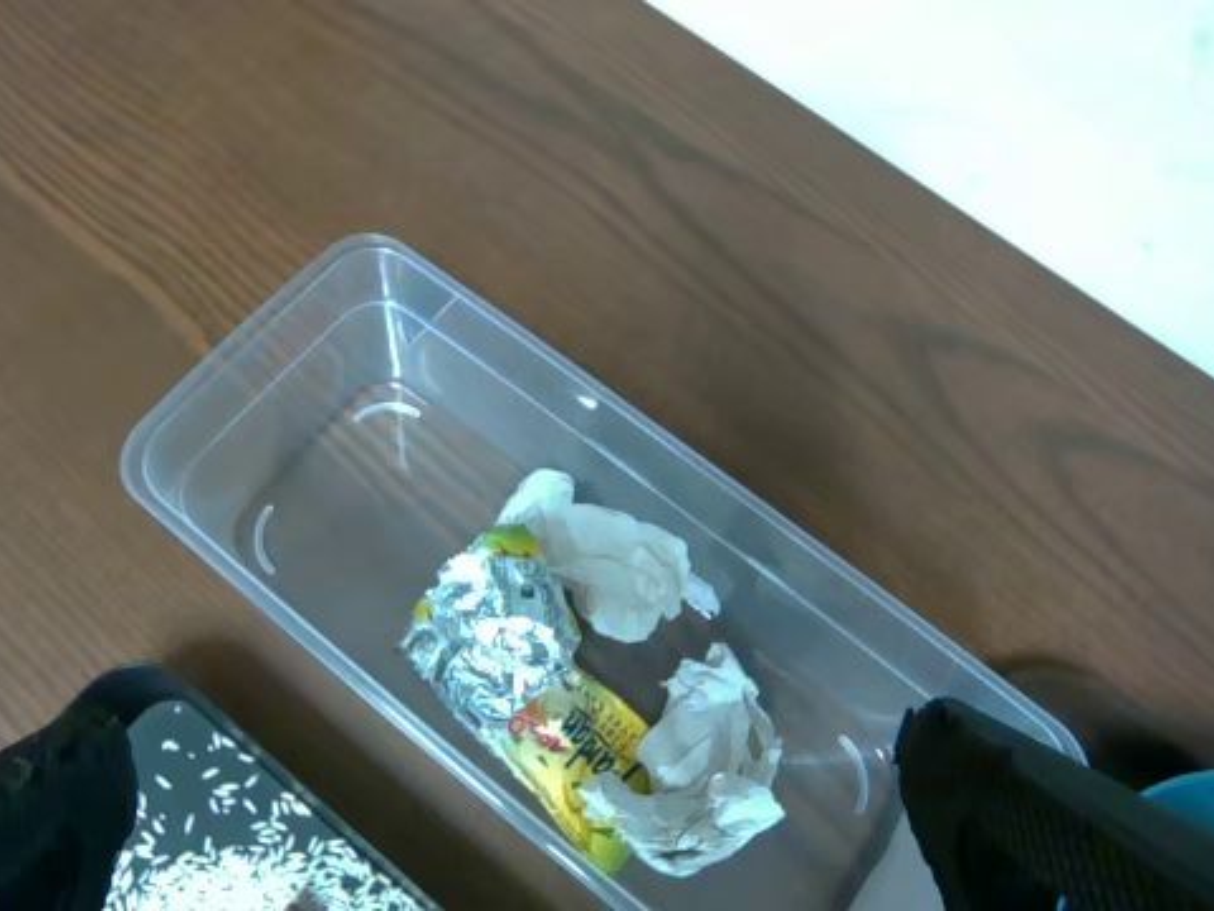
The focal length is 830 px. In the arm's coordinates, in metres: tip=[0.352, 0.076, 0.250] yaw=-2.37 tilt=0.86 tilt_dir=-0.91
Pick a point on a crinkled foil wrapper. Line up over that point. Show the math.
Crinkled foil wrapper: pixel (491, 641)
Spot straight below the gripper: (427, 786)
Gap right in the picture ≈ 0.021 m
Gap up in the picture ≈ 0.052 m
Picture right, in the arm's axes = (cos(yaw), sin(yaw)) = (cos(-2.37), sin(-2.37)) = (-0.717, -0.697)
Picture up, in the arm's axes = (-sin(yaw), cos(yaw)) = (0.697, -0.717)
Move = gap right · picture right + gap up · picture up = 0.021 · (-0.717, -0.697) + 0.052 · (0.697, -0.717) = (0.021, -0.052) m
New position = tip + move = (0.352, 0.076) + (0.021, -0.052) = (0.373, 0.024) m
Distance to move = √(0.021² + (-0.052)²) = 0.056 m
Lined up to begin with (within 0.02 m)? 0.056 ≥ 0.02, so no
